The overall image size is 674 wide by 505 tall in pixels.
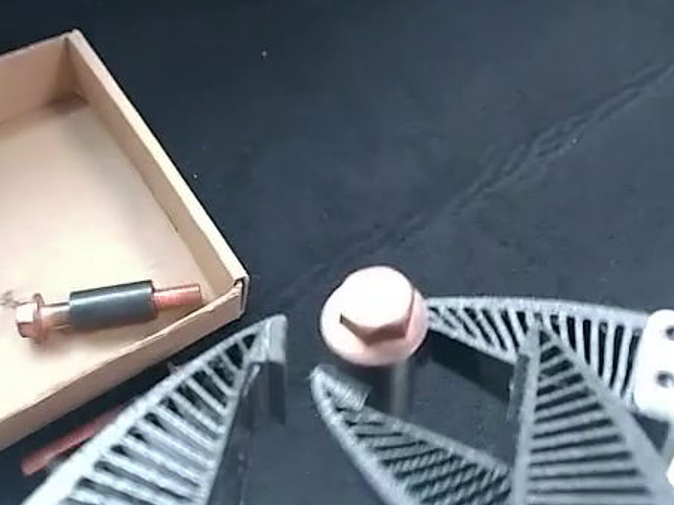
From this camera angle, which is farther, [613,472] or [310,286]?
[310,286]

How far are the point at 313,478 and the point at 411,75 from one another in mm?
277

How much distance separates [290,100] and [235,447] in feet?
1.169

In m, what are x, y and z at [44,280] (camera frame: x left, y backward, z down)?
(0.151, -0.355, 0.014)

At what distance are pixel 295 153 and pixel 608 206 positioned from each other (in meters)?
0.189

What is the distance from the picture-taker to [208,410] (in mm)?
109

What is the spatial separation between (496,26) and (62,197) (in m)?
0.319

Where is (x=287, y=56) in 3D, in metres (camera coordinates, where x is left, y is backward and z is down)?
(0.034, -0.463, -0.134)

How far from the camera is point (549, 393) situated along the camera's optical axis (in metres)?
0.104

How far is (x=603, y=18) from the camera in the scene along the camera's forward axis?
1.634 feet

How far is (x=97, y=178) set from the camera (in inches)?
15.61

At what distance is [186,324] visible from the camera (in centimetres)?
31.9

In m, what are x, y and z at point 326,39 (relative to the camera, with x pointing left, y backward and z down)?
(0.007, -0.475, -0.150)

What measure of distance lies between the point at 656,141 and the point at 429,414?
242 millimetres

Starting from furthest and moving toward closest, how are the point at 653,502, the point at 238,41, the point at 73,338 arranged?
the point at 238,41 → the point at 73,338 → the point at 653,502

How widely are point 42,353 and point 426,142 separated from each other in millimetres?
246

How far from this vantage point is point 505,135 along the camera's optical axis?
425mm

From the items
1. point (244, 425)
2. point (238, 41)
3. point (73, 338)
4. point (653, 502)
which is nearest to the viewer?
point (653, 502)

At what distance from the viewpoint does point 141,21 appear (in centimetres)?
48.1

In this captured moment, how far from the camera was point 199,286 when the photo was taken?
0.351m

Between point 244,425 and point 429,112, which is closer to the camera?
point 244,425

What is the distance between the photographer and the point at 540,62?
1.533 ft

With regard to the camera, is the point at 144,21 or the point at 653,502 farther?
the point at 144,21
